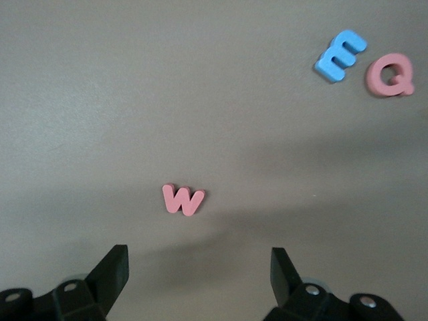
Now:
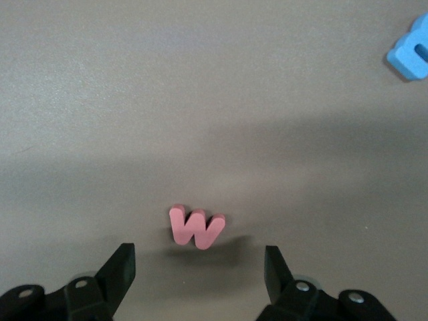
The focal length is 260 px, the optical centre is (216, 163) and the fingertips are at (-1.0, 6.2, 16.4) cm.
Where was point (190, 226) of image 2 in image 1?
[178, 198]
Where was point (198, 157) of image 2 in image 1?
[182, 147]
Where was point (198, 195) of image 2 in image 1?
[183, 175]
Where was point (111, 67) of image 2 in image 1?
[117, 85]
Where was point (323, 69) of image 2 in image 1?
[269, 77]
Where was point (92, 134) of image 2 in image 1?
[105, 133]
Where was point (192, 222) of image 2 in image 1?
[179, 195]
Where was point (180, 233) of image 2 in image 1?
[171, 204]
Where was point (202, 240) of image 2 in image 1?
[188, 208]
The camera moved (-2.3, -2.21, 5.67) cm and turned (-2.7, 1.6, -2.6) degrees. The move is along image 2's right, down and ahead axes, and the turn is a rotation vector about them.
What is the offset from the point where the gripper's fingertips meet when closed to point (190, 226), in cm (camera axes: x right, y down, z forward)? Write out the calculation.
Match in image 1: (178, 198)
Lens distortion: small
With the camera's turn undone = (178, 198) rotated by (2.7, -1.6, 2.6) degrees = (169, 184)
Parallax in y = 184 - 226 = -42 px
Pixels from centre = 184 - 163 = 21 px
Depth = (focal length * move down - pixels from centre * move ahead) / parallax = (260 * (-2.21) - 21 * 5.67) / (-42) = (-574.6 - 119.07) / (-42) = -693.67 / (-42) = 16.5 cm
Right of the camera = (x - centre x) * depth / focal length = (190 - 216) * 16.5 / 260 = -1.6 cm
Down from the camera = (y - centre y) * depth / focal length = (226 - 163) * 16.5 / 260 = 4.0 cm
From the fingertips = (right, down, depth) - fingertips = (-1.6, 4.0, 16.5) - (-1.0, 6.2, 16.4) = (-0.6, -2.2, 0.1) cm
Is that point where the fingertips would close? no
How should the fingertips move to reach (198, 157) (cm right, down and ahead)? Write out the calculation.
Match in image 1: (182, 147)
Lens distortion: small
With the camera's turn undone = (182, 147) rotated by (2.7, -1.6, 2.6) degrees = (175, 133)
Parallax in y = 133 - 157 = -24 px
Pixels from centre = 133 - 163 = -30 px
Depth = (focal length * move down - pixels from centre * move ahead) / parallax = (260 * (-2.21) - (-30) * 5.67) / (-24) = (-574.6 - (-170.1)) / (-24) = -404.5 / (-24) = 16.9 cm
Right of the camera = (x - centre x) * depth / focal length = (198 - 216) * 16.9 / 260 = -1.2 cm
Down from the camera = (y - centre y) * depth / focal length = (157 - 163) * 16.9 / 260 = -0.4 cm
From the fingertips = (right, down, depth) - fingertips = (-1.2, -0.4, 16.9) - (-1.0, 6.2, 16.4) = (-0.2, -6.6, 0.5) cm
Is that point where the fingertips would close? no
